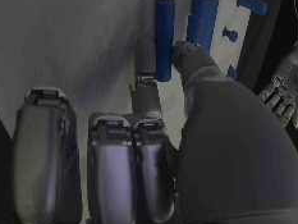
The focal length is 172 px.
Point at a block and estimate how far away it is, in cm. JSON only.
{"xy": [202, 17], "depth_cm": 14.3}
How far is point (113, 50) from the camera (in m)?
0.123
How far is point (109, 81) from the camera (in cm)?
13.2
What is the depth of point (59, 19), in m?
0.084
